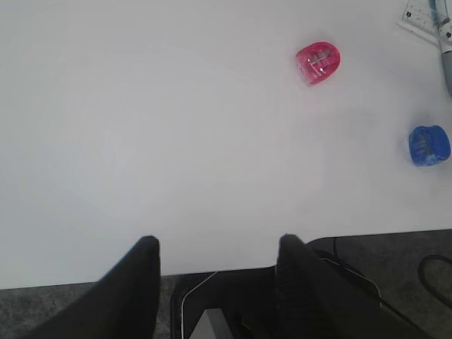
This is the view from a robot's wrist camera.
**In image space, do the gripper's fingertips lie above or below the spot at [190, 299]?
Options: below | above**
above

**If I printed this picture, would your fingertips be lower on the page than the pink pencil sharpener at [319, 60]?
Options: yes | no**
yes

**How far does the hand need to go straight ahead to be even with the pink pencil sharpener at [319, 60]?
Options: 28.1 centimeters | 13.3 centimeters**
28.1 centimeters

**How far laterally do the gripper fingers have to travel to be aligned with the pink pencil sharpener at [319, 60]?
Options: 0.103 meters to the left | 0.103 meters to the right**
0.103 meters to the right

